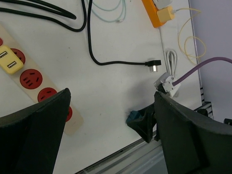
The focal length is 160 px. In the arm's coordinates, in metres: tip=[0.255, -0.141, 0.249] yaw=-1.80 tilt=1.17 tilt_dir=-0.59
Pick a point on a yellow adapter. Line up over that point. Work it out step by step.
Yellow adapter: at (6, 59)
Going straight down, the gripper lands at: (42, 96)
Offset right in the image: about -0.073 m
Offset up in the image: about 0.051 m
Image right, in the arm's axes = (cos(yaw), sin(yaw)) = (cos(-1.80), sin(-1.80)) = (-0.227, -0.974)
Image up, in the arm's axes = (-sin(yaw), cos(yaw)) = (0.974, -0.227)
Move = offset right * image right + offset up * image up = -0.073 * (-0.227, -0.974) + 0.051 * (0.974, -0.227) = (0.066, 0.060) m
Target = tip + move = (0.255, -0.141) + (0.066, 0.060) = (0.321, -0.081) m
Distance to move = sqrt(0.066^2 + 0.060^2) = 0.089 m
Lined up before the move (within 0.02 m)? 0.089 >= 0.02, so no
